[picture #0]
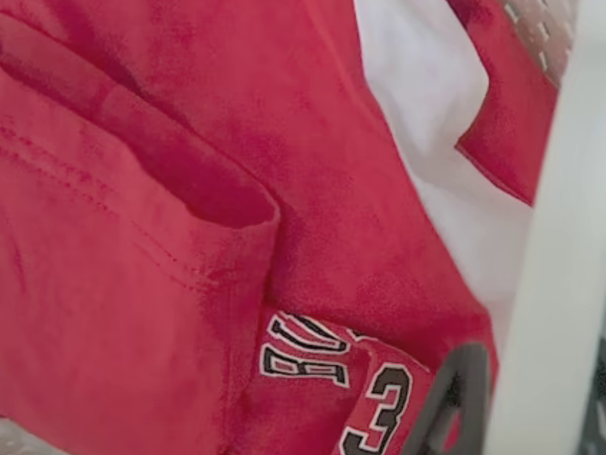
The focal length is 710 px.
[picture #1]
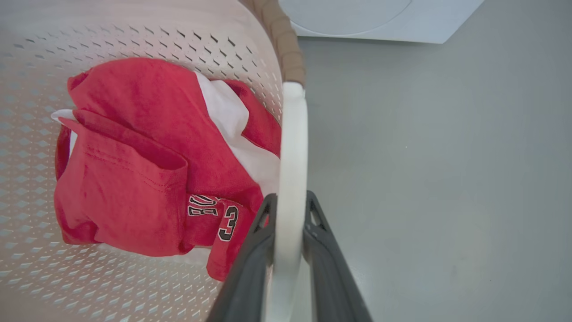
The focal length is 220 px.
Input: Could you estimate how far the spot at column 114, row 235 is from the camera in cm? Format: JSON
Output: {"result_cm": 17.1}
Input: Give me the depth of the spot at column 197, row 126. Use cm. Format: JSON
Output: {"result_cm": 16.3}
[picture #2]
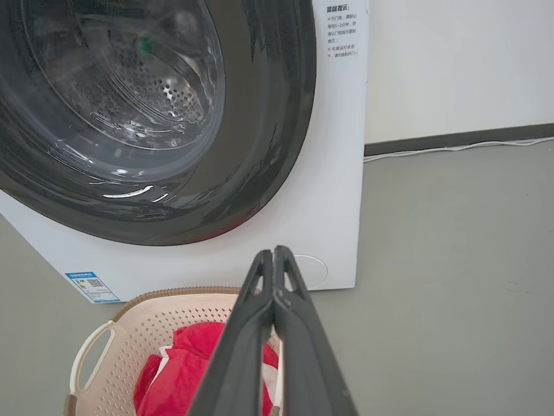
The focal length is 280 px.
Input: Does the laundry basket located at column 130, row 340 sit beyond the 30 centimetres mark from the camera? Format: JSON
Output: {"result": true}
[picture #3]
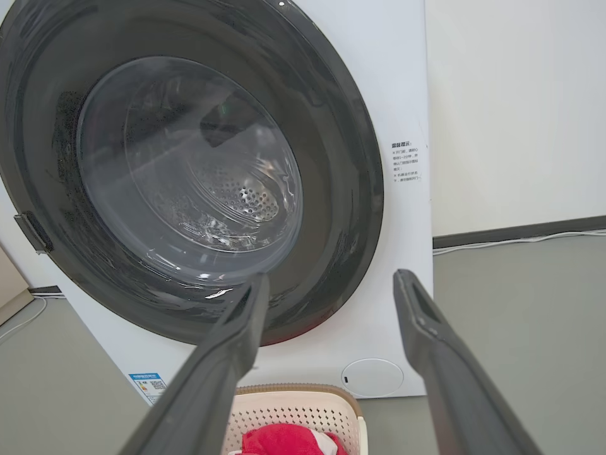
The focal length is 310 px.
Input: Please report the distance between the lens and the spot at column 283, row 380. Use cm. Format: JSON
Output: {"result_cm": 61.1}
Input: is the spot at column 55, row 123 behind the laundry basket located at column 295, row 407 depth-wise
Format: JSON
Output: {"result": false}
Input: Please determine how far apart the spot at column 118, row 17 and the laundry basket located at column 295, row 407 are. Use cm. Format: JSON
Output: {"result_cm": 58.5}
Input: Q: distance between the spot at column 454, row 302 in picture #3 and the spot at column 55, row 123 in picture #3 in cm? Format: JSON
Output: {"result_cm": 90.2}
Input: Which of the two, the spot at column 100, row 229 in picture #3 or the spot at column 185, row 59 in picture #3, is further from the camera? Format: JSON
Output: {"result": "spot at column 100, row 229 in picture #3"}
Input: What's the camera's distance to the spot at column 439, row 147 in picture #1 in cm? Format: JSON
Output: {"result_cm": 20.7}
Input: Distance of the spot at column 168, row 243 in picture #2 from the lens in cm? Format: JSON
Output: {"result_cm": 47.9}
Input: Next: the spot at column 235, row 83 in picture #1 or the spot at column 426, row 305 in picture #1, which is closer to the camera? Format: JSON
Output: {"result": "spot at column 235, row 83 in picture #1"}
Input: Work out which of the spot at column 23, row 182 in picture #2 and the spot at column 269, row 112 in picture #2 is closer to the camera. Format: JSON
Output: {"result": "spot at column 269, row 112 in picture #2"}
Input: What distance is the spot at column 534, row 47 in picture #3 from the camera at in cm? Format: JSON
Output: {"result_cm": 77.1}
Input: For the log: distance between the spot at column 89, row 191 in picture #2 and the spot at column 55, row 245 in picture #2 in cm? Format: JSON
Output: {"result_cm": 21.6}
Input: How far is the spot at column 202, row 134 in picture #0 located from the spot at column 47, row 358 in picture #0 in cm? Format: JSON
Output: {"result_cm": 7.0}
